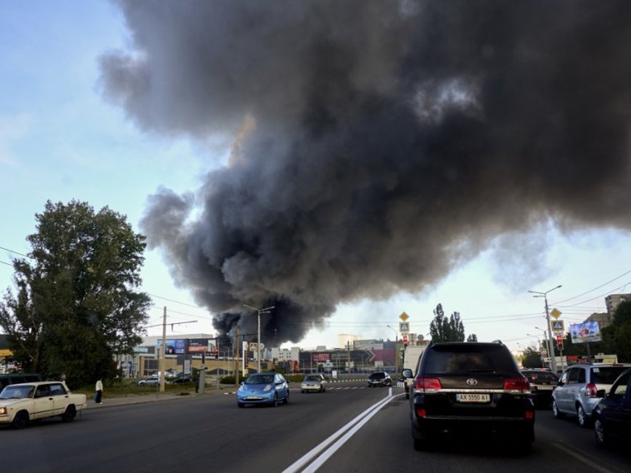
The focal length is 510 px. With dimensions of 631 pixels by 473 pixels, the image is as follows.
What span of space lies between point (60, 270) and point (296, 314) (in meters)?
31.9

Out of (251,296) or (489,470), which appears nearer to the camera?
(489,470)

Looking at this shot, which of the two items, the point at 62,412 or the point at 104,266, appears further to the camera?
the point at 104,266

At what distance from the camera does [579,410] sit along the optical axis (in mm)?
12040

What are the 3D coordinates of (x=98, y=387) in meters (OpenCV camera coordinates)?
(-11.64, 8.13, 27.52)

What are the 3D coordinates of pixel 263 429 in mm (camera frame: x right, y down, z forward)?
(-1215, 4532, 12067)

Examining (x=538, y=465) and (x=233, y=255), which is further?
(x=233, y=255)

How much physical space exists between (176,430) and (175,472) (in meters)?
6.20

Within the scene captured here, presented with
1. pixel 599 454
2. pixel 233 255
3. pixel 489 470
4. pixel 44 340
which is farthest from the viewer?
pixel 233 255

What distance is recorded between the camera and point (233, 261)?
185 ft

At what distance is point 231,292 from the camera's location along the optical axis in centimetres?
6135

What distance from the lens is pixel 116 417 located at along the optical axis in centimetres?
1795

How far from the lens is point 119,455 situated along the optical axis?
8.68 metres

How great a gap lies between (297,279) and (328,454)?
2010 inches

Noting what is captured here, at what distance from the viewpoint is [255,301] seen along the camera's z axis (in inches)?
2483

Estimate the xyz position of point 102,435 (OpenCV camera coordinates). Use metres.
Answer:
(-5.05, 4.71, 12.13)

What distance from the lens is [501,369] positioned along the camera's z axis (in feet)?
24.9

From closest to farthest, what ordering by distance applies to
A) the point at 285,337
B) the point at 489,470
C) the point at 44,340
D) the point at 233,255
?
the point at 489,470
the point at 44,340
the point at 233,255
the point at 285,337

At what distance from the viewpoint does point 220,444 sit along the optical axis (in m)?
9.58

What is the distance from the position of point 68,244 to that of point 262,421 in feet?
119

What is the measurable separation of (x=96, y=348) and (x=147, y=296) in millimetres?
8804

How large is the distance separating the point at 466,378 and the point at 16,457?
762 cm

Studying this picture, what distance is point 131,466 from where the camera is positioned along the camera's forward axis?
742cm
